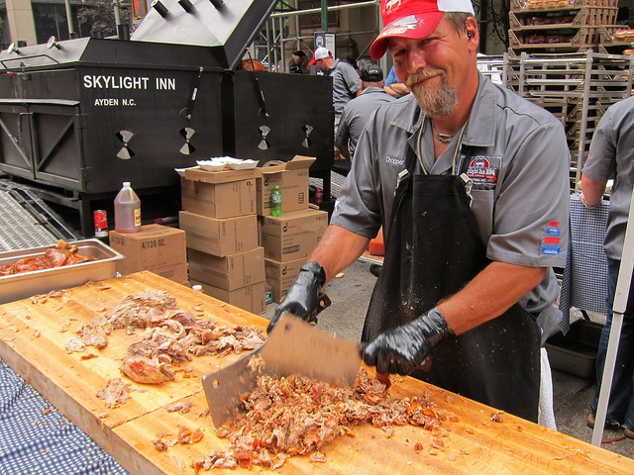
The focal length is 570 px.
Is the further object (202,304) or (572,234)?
(572,234)

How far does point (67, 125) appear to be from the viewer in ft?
15.8

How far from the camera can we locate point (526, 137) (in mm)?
2031

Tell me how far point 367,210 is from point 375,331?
538 millimetres

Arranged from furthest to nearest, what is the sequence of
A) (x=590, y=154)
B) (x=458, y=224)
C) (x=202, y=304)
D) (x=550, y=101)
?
(x=550, y=101) > (x=590, y=154) > (x=202, y=304) > (x=458, y=224)

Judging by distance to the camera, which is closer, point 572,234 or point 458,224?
point 458,224

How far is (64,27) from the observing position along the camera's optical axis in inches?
942

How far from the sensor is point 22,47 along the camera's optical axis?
19.1ft

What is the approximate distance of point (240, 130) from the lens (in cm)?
592

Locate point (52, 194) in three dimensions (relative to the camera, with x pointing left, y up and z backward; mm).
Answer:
(2483, 404, -5309)

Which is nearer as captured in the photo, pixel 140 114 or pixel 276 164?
pixel 140 114

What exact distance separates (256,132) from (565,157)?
14.6 ft

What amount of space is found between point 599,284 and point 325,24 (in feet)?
28.0

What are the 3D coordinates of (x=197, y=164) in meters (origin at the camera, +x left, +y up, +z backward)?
(1.20, 0.73, -5.67)

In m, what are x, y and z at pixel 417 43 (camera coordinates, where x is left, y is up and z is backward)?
(-0.36, 0.71, -2.05)

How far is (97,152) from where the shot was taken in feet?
16.0

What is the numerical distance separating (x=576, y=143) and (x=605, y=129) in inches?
221

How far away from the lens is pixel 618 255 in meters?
3.63

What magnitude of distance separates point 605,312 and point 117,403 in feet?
11.4

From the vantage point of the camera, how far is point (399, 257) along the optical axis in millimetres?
2377

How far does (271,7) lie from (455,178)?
4531 millimetres

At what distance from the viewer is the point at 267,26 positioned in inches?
555

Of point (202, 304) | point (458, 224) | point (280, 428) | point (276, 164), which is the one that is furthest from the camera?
point (276, 164)
